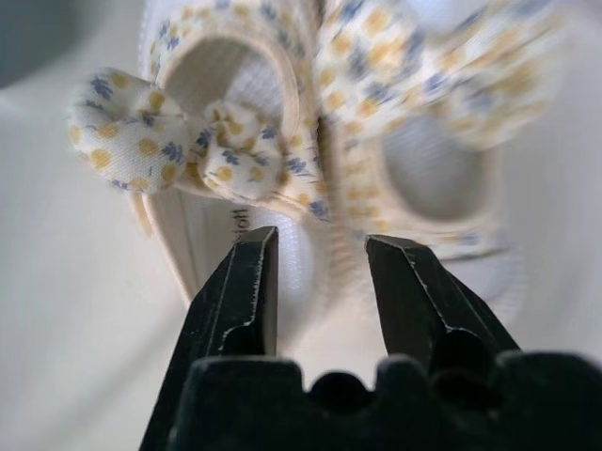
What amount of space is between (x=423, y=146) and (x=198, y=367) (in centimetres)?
14.7

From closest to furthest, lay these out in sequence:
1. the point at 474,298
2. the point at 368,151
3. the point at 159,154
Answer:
the point at 474,298
the point at 159,154
the point at 368,151

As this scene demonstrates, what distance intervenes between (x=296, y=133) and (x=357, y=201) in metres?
0.05

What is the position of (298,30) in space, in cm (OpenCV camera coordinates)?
(0.1, -7.2, 13.5)

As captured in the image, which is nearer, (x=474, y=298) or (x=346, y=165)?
(x=474, y=298)

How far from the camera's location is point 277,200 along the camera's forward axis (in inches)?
5.22

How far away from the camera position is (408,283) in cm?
7.6

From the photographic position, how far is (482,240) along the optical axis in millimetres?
177

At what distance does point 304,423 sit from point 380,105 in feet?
0.38

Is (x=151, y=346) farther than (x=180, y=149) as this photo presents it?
Yes

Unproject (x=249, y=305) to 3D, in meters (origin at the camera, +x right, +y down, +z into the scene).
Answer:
(-0.008, 0.014, 0.065)

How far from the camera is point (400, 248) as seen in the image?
8.4cm

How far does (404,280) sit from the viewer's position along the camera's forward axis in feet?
0.26

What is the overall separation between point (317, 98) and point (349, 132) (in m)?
0.02

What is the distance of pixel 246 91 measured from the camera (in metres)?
0.14

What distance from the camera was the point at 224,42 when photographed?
133mm

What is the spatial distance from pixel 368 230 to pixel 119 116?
0.11 metres

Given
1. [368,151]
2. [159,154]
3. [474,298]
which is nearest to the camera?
[474,298]

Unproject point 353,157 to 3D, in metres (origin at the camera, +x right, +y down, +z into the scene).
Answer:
(0.024, -0.029, 0.155)

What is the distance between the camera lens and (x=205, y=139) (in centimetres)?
11.9

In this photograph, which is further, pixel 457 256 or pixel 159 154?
pixel 457 256

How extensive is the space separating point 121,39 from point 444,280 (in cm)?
17.9

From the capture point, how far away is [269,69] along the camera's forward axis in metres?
0.14
